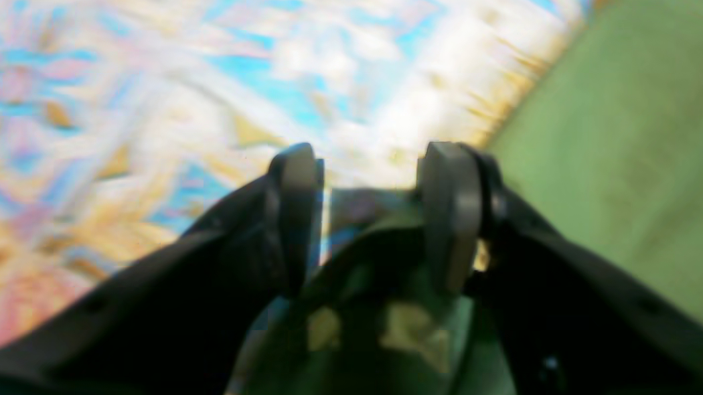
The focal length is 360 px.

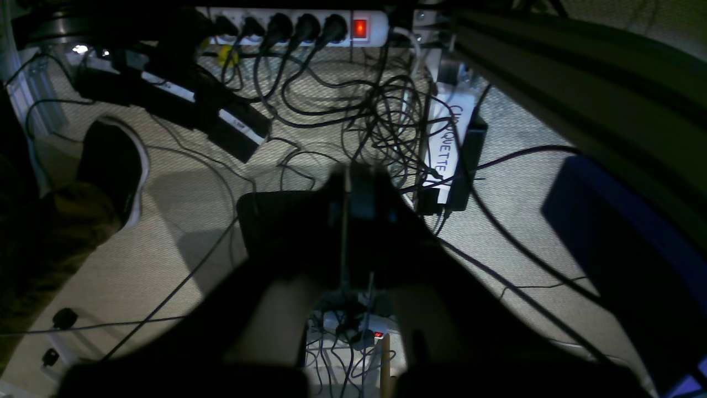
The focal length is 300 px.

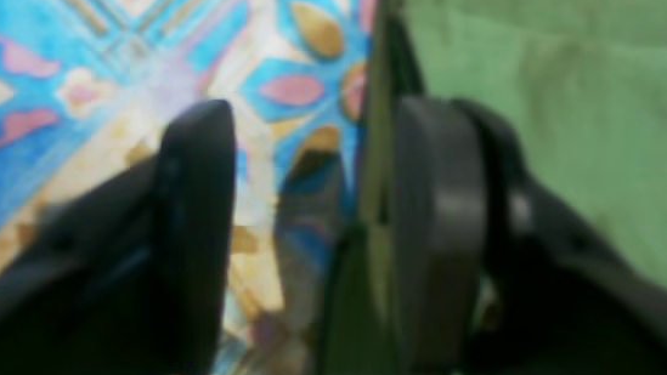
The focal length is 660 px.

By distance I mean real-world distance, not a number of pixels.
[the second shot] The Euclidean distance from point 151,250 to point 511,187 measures 1.098 metres.
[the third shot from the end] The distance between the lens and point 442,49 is 0.138 metres.
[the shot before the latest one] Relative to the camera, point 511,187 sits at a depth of 0.813 metres.
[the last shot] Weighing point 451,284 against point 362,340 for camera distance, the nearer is point 451,284.
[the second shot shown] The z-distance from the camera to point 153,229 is 0.901 metres.
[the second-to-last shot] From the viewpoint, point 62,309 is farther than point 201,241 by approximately 0.221 metres.
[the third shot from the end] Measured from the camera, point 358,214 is 0.137 metres away.
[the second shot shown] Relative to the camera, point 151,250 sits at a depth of 0.945 metres.
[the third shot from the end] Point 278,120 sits 0.142 metres from the camera.
